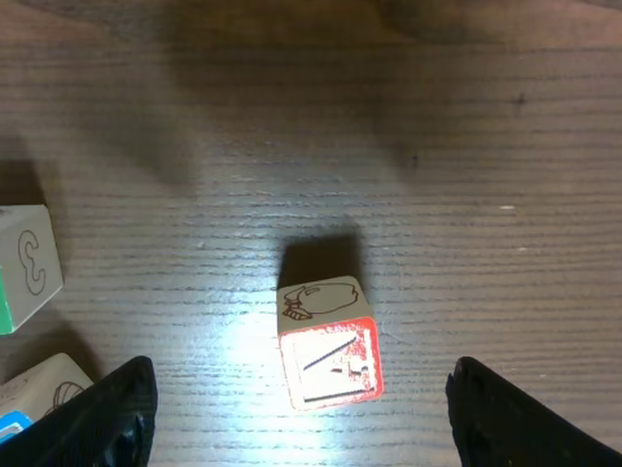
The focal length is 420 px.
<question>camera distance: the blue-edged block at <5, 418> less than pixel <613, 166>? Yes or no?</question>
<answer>yes</answer>
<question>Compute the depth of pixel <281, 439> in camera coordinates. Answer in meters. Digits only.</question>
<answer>0.169</answer>
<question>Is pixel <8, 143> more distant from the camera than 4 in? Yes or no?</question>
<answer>yes</answer>
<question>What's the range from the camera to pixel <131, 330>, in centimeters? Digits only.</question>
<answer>14.8</answer>
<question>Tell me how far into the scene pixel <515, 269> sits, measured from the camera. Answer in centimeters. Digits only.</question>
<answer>15.5</answer>
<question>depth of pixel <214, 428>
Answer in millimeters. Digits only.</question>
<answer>165</answer>
